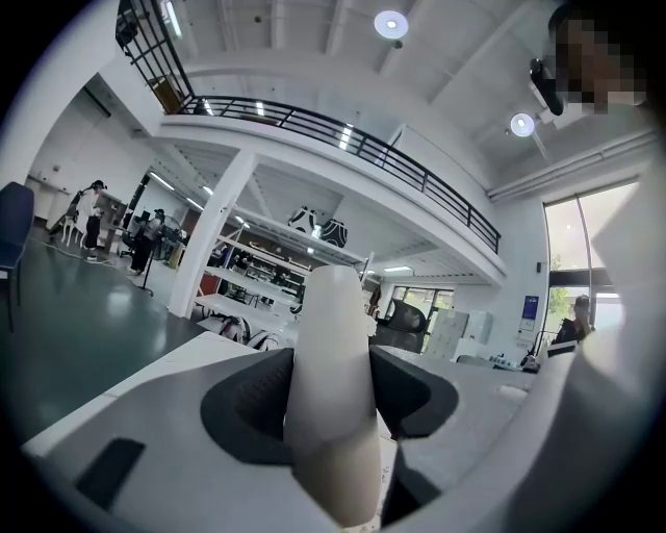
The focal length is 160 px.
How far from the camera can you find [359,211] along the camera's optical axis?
2.807 metres

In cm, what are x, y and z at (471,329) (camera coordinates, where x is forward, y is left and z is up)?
(255.5, -300.0, -130.9)

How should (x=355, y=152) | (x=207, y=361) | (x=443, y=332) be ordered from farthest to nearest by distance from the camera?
1. (x=443, y=332)
2. (x=355, y=152)
3. (x=207, y=361)

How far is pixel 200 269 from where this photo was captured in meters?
1.624

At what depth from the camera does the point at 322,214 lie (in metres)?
3.527

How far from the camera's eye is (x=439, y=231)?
2.107m

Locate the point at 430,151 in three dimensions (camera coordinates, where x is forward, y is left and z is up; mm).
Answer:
(2663, -2200, 2587)

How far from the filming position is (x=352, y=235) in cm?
392.4

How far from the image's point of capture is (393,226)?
2.834 metres

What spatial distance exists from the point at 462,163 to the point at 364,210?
291.4 cm

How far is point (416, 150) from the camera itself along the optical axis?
2.617 meters

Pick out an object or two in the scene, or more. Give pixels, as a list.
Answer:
- cream handset (334, 385)

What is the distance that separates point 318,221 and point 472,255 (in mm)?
3442

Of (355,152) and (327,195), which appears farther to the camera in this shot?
(327,195)

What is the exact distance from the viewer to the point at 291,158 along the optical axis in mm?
1797

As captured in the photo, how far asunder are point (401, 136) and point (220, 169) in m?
3.998

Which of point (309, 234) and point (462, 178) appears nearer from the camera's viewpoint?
point (309, 234)

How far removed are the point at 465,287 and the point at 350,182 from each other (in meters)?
3.880
